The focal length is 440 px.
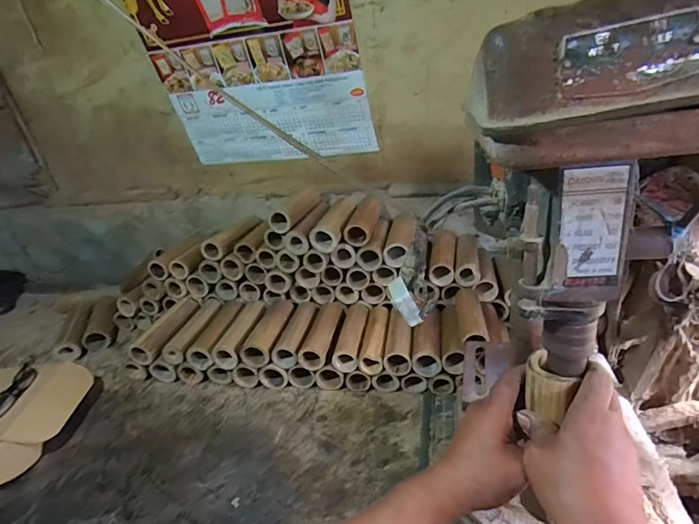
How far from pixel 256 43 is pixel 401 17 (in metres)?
0.298

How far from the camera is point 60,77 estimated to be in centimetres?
109.0

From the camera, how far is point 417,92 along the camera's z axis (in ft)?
2.890

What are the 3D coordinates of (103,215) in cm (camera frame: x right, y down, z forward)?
(-66.8, -12.5, 124.8)

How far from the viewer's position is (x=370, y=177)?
3.506 ft

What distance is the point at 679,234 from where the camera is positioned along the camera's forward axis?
328mm

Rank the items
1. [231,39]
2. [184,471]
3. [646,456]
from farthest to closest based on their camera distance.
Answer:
1. [231,39]
2. [184,471]
3. [646,456]

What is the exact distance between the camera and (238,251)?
39.33 inches

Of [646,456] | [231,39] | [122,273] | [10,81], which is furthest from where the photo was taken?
[122,273]

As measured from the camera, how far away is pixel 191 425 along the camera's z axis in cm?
84.2

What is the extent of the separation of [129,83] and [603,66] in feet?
3.574

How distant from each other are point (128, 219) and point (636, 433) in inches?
49.21

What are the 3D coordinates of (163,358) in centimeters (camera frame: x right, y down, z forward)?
(-38.8, 20.3, 94.9)

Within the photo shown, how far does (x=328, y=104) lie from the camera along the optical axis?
0.943 metres

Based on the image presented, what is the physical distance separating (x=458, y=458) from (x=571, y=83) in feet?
1.001

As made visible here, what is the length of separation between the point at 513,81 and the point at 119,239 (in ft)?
4.270

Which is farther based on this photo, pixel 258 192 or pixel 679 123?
pixel 258 192

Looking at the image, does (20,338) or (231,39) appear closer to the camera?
(231,39)

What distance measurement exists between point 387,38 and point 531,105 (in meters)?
0.683

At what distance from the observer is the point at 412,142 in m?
0.968

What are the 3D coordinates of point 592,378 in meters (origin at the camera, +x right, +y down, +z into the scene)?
(0.200, 0.096, 0.347)

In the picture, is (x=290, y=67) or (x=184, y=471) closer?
(x=184, y=471)

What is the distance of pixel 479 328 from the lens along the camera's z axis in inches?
30.40
